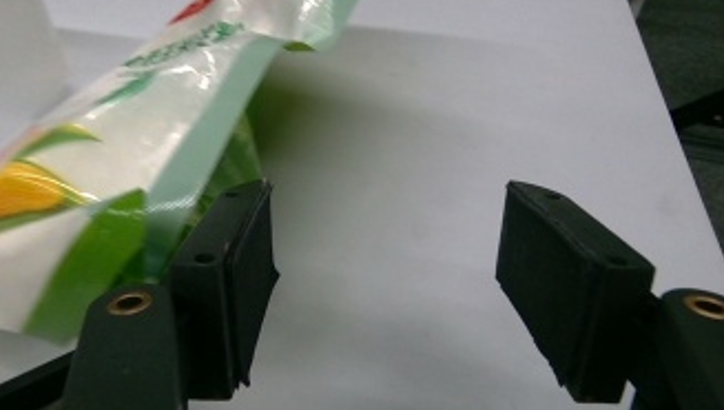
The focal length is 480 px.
Is pixel (x=173, y=386) further away from the camera than the green packet seen at (x=129, y=145)? -> No.
Give the depth of pixel (x=621, y=118) relative to the camera. Give it in centimeters. Roughly is fine. -> 22 cm.
Nearer to camera: pixel (x=505, y=304), or pixel (x=649, y=9)? -> Pixel (x=505, y=304).
Compared with pixel (x=65, y=162), is pixel (x=676, y=14) closer to the camera? -> No.
Give me the depth of pixel (x=423, y=216). Give it in centimeters. Roughly is fine. -> 18 cm.
